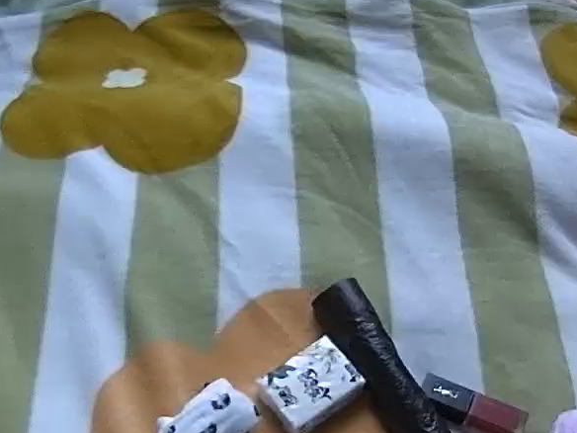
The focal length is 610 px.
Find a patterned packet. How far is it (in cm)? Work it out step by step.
Pixel: (311, 387)
Endpoints: (273, 413), (348, 360)
Size in pixels = √((348 - 273)² + (413 - 360)²) = 92 px
Physical size ≈ 6.6 cm
Distance from the camera = focal length · physical size / size in pixels = 610 · 6.6 / 92 = 43.8 cm
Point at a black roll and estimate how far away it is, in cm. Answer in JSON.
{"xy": [388, 377], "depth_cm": 42.3}
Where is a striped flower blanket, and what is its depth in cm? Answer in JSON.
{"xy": [47, 327], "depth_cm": 44.8}
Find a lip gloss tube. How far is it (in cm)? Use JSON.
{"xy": [477, 413], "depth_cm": 41.7}
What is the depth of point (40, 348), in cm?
43.8
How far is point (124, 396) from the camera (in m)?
0.424
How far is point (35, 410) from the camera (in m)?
0.409
